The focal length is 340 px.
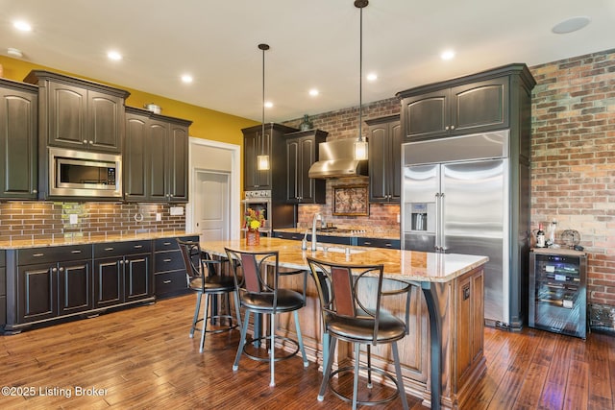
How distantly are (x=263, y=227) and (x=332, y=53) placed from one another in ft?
10.8

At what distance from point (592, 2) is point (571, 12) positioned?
164 millimetres

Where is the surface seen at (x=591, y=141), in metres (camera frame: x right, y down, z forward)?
(3.09, -0.69, 3.68)

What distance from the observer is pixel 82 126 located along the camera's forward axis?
4.06 meters

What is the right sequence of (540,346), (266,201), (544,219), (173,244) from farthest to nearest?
(266,201), (173,244), (544,219), (540,346)

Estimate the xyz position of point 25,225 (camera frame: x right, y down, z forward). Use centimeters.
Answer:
(-336, 24, 402)

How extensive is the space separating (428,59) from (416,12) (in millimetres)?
1024

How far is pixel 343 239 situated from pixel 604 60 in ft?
12.0

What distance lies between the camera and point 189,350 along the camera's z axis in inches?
119

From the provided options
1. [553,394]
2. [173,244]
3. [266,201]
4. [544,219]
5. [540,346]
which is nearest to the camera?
[553,394]

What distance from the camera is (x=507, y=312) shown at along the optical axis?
11.8 feet

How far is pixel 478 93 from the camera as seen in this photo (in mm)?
3768

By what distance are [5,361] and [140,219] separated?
8.10 ft

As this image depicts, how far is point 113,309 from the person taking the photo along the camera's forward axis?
4145mm

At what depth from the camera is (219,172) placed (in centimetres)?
622

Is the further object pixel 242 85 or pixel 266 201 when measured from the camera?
pixel 266 201

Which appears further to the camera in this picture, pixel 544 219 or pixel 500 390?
pixel 544 219

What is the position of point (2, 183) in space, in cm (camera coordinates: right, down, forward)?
(-324, -22, 358)

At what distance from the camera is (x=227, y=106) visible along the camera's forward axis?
19.0 ft

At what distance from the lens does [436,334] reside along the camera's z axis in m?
2.09

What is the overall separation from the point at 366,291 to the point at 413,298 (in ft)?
1.15

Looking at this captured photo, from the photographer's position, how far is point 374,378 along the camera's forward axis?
2500 millimetres

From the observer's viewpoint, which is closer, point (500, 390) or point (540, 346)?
point (500, 390)
